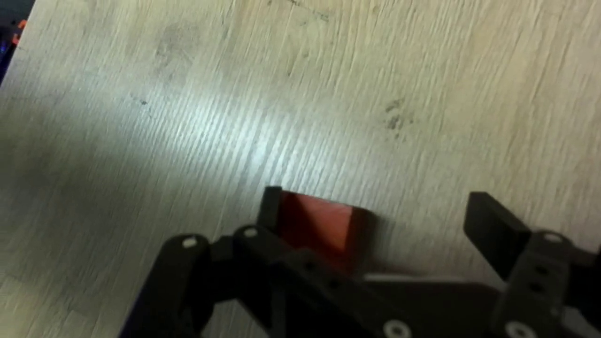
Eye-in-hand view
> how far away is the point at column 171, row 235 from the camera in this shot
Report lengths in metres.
0.214 metres
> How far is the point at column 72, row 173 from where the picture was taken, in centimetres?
23.6 centimetres
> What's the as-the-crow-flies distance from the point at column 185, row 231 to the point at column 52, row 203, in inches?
4.1 inches
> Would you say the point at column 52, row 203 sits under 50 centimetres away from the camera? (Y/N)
Y
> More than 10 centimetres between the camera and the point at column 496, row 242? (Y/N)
Y
